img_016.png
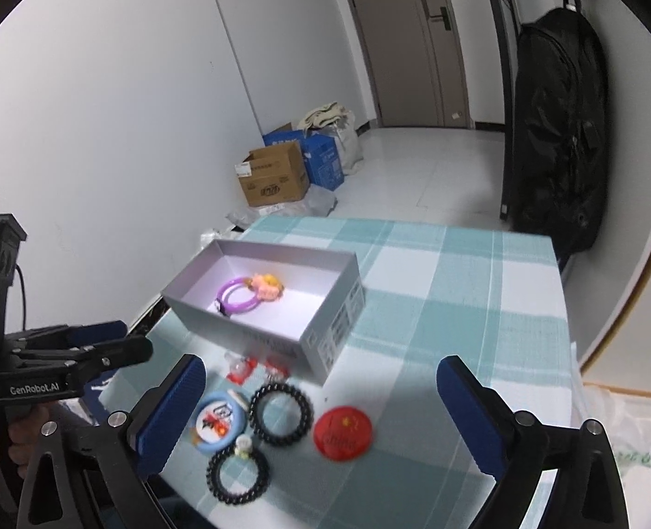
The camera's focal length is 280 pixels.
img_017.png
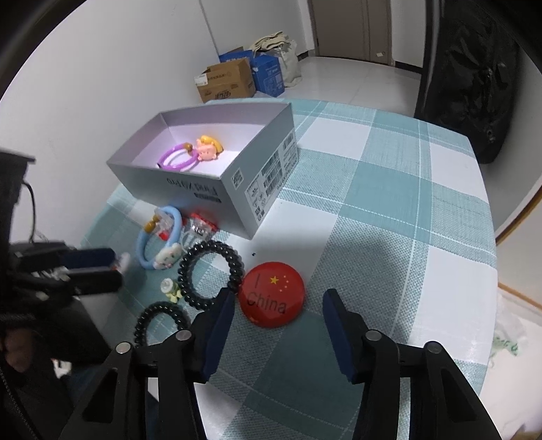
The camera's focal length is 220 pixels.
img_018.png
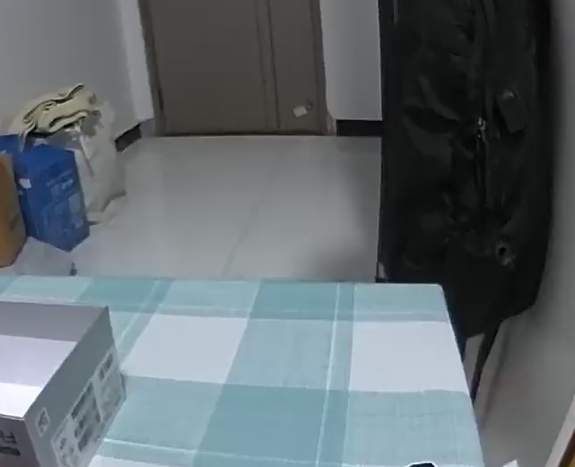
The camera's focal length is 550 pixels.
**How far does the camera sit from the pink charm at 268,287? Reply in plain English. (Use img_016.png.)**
I'd estimate 29.7 cm.

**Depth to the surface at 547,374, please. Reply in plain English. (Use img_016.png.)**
Close to 16.0 cm.

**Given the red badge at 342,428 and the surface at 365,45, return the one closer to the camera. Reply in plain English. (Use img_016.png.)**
It looks like the red badge at 342,428 is nearer.

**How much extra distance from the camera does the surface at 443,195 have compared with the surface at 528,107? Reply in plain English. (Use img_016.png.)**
90.8 cm behind.

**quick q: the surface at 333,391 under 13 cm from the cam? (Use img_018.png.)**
No.

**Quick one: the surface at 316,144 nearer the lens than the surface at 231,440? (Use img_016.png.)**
No.

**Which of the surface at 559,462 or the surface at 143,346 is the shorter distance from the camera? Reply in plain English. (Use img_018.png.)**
The surface at 143,346, by the look of it.

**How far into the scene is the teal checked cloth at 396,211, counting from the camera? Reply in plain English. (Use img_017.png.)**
It's 14.8 cm away.

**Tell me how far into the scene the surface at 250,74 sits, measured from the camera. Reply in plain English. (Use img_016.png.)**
Around 116.1 cm.

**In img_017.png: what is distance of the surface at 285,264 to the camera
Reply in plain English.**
Depth: 13.5 cm.

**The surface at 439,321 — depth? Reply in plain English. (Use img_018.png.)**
Looks like 37.0 cm.

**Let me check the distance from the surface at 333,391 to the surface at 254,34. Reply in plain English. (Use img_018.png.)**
Looks like 238.5 cm.

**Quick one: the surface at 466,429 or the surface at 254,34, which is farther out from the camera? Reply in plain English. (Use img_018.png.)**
The surface at 254,34 is the more distant one.

